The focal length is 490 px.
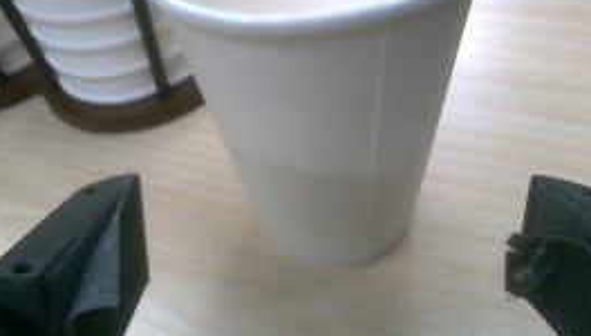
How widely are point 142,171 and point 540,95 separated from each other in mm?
191

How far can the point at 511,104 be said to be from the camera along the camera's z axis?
0.229 meters

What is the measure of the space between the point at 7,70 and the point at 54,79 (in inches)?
1.36

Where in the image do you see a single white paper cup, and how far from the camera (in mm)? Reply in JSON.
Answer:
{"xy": [327, 66], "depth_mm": 108}

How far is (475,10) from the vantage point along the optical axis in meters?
0.286

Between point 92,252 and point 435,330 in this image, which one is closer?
point 92,252

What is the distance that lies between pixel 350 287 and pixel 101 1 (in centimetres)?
15.7

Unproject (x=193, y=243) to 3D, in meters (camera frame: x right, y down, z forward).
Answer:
(-0.041, 0.030, 0.194)

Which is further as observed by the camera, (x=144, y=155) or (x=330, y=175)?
(x=144, y=155)

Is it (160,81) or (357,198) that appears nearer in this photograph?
(357,198)

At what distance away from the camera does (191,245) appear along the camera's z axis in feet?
0.636

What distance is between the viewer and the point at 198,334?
168mm

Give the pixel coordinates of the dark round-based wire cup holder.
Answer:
(52, 99)

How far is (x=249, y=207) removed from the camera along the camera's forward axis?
0.667 ft

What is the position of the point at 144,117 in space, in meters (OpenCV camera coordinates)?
(-0.075, -0.025, 0.241)

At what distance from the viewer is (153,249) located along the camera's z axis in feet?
0.636

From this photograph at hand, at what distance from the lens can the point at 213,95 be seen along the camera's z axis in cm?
13.1

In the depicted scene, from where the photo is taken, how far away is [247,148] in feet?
0.465

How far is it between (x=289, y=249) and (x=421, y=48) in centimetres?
9.6
